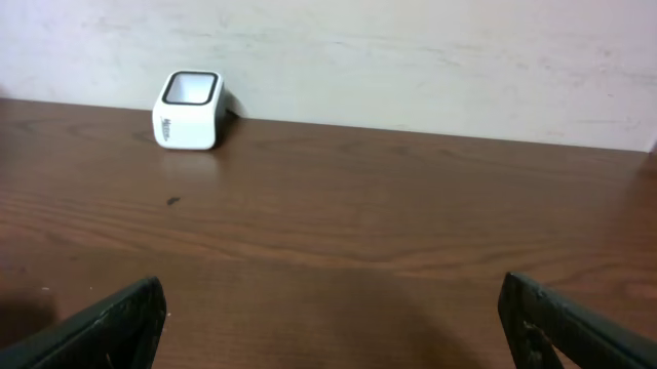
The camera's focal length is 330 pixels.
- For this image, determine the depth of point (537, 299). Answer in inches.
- 2.9 in
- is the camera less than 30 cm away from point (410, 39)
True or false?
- False
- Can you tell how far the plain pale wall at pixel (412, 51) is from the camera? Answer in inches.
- 20.8 in
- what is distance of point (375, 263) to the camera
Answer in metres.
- 0.323 m
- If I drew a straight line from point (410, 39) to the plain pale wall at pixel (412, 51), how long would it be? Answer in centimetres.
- 1.9 cm
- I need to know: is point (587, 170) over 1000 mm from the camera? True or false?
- False
